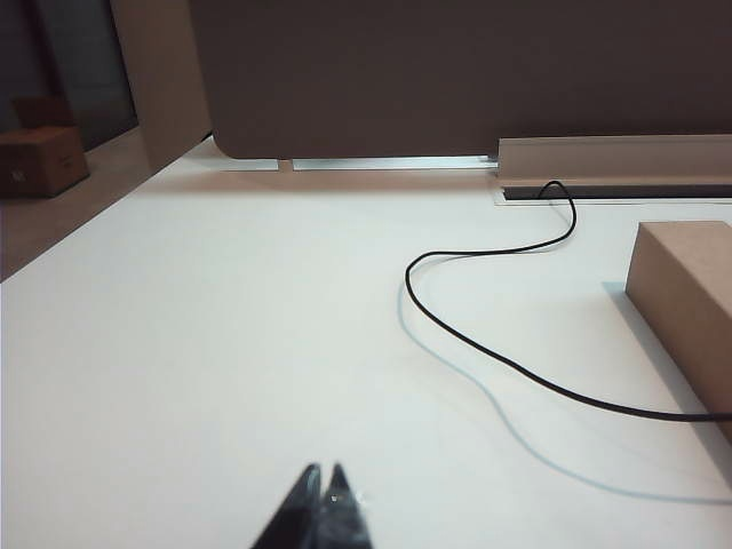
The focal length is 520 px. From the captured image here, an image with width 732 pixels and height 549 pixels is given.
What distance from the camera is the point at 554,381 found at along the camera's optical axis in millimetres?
356

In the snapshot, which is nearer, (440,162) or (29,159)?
(440,162)

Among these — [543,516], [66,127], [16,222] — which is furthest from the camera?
[66,127]

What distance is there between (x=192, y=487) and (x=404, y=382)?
0.481ft

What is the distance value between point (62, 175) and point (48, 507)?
3318 mm

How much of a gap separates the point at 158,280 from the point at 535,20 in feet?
1.856

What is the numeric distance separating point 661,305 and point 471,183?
38.9 centimetres

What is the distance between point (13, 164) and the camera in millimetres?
2899

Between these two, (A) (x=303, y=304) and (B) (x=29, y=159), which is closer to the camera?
(A) (x=303, y=304)

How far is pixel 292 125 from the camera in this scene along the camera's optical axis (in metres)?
0.796

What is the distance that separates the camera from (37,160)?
9.463ft

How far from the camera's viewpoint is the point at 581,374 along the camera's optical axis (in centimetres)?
36.1

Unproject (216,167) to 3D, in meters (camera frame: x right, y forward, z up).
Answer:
(-0.263, 0.862, 0.180)

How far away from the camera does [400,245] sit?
56.0cm

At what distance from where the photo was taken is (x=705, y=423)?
0.316m

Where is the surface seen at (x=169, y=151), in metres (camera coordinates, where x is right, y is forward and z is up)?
(-1.068, 2.705, 0.646)

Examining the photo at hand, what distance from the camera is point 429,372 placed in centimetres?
36.8
